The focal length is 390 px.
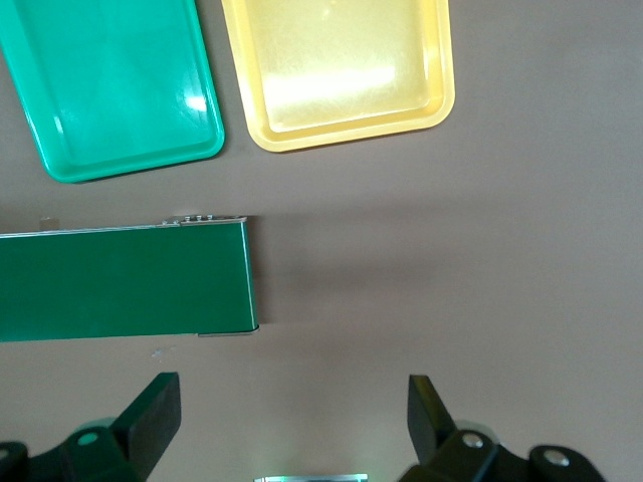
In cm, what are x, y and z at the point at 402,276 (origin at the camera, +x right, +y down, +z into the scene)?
(11.5, 5.0, 57.2)

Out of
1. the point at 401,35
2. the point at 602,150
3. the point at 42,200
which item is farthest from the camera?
the point at 42,200

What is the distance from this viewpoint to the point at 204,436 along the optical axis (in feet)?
2.15

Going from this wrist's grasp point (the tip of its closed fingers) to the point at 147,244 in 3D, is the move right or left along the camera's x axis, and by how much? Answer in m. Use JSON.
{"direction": "left", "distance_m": 0.216}

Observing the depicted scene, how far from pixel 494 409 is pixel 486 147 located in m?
0.42

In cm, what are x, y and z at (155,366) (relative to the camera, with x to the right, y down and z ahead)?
(-27.1, 19.9, 62.1)

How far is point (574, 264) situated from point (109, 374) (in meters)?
0.74

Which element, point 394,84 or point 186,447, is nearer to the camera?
point 394,84

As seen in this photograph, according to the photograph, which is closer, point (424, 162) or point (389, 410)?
point (424, 162)

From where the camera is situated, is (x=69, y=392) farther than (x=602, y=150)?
Yes

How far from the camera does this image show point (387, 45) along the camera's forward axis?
491mm

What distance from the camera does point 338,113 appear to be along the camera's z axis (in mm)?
515

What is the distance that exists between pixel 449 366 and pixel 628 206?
34.2 centimetres

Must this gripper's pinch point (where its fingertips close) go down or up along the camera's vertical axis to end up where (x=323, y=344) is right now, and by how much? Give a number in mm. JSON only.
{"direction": "down", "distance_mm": 99}

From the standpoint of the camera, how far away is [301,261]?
0.57 m

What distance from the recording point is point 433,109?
0.49 meters

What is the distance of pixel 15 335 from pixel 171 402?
54.1cm

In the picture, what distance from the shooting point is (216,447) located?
66.0 centimetres

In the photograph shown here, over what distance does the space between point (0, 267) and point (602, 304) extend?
84.7 cm

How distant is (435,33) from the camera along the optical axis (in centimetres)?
47.3

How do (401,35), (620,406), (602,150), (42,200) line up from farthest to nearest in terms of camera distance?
(620,406), (42,200), (602,150), (401,35)

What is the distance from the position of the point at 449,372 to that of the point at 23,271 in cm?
62.6

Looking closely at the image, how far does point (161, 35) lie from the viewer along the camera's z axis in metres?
0.49

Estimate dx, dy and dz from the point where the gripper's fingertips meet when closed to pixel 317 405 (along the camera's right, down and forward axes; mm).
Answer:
(1, 206, 469)

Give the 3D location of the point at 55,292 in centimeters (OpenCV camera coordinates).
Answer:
(-35.9, 6.7, 51.5)

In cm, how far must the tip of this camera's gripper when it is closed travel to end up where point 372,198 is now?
40.6

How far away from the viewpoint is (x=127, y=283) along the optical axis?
0.51 metres
